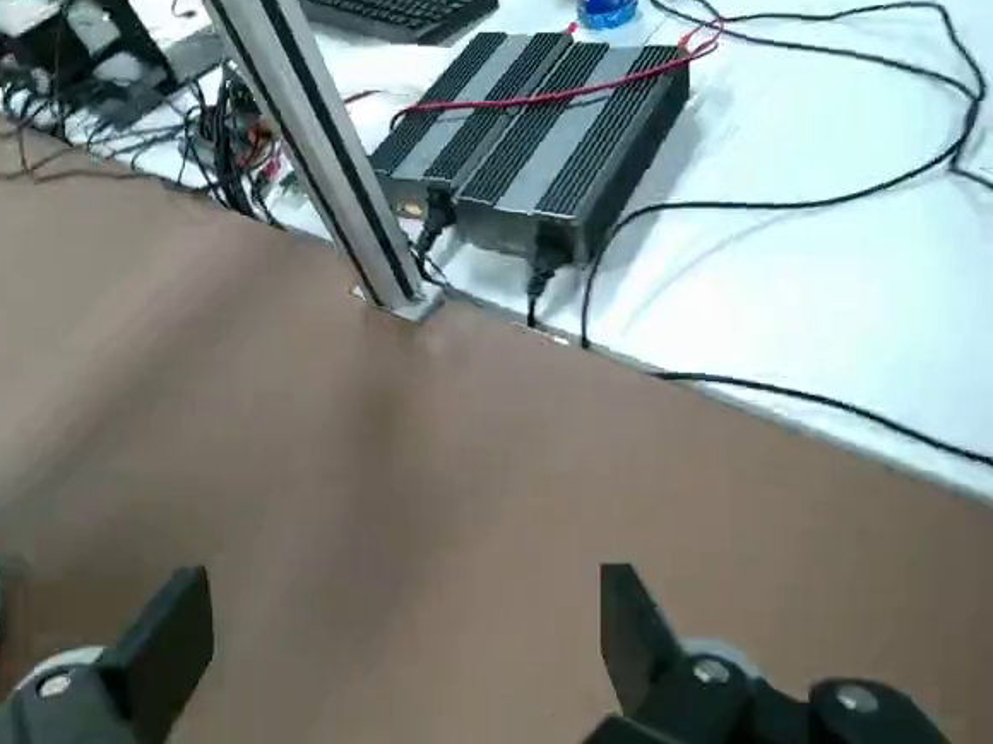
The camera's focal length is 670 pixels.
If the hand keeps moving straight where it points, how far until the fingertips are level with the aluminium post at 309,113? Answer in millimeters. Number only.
271
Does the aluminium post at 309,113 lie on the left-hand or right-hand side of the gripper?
left
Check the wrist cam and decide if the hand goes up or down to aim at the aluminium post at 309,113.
up
